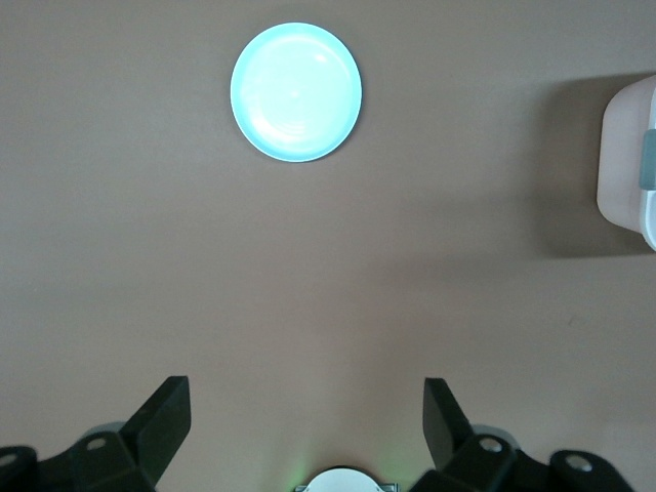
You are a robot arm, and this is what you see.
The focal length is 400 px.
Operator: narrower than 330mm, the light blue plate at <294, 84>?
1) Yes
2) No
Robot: 1) Yes
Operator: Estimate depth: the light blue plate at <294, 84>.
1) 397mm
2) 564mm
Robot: 2) 564mm
